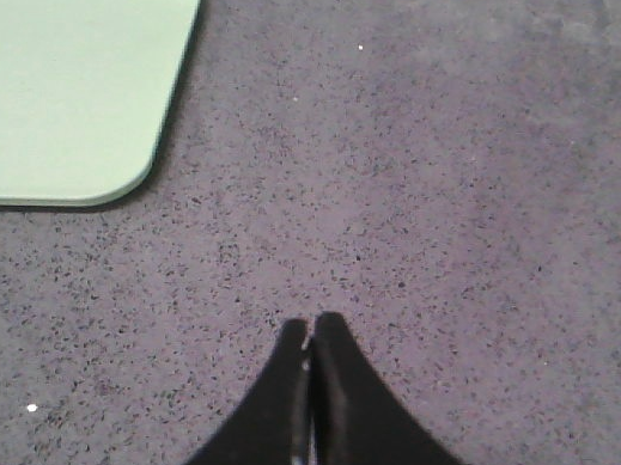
I want to know how far the spot at pixel x=363, y=381 is from the camera. Report lengths in centimetres. Answer in JSON.
=> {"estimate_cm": 8.8}
depth of the spot at pixel x=299, y=353
Report lengths in centimetres. Answer in JSON.
=> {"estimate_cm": 9.8}
the depth at the spot at pixel x=11, y=288 (centimetres)? Answer in JSON.
=> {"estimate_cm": 29.6}
What's the depth to the spot at pixel x=272, y=85 (centimetres)? Answer in JSON.
=> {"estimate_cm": 41.1}
Would you say the spot at pixel x=254, y=157 sits under 20 cm away from the camera? Answer in JSON.
=> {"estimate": false}
Estimate how far the spot at pixel x=11, y=288 lies from the spot at pixel x=254, y=157 in the physical scene. Report lengths in centimetres. Answer in JSON.
=> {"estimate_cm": 15.0}
